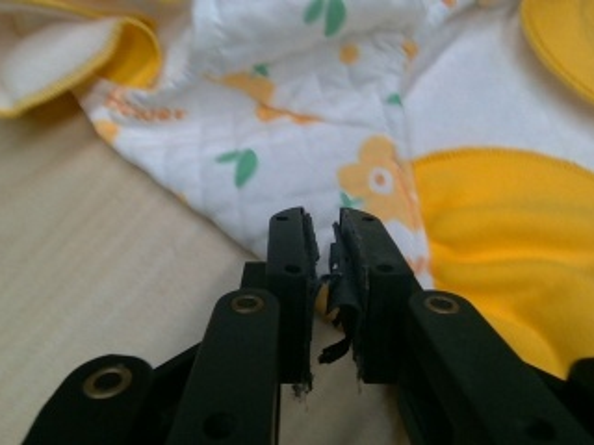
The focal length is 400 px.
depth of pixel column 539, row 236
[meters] 0.101 m.
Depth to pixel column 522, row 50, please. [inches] 5.6 in.
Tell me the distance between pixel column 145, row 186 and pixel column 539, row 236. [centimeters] 11.9 cm.
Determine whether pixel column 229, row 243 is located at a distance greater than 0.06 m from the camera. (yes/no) Yes.
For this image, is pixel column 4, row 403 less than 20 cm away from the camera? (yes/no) Yes.
